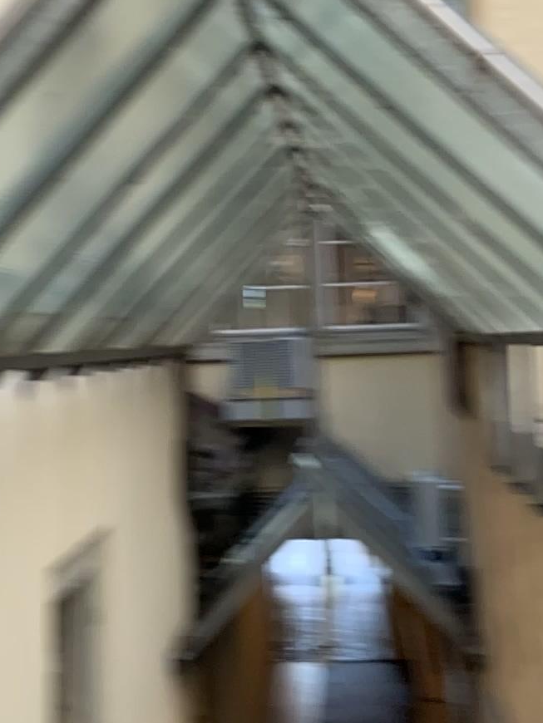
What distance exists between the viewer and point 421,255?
3737mm

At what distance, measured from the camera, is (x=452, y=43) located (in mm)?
2016

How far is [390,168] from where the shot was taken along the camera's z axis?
10.7 feet

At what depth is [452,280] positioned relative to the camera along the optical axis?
3.72 meters

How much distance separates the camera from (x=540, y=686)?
444 centimetres
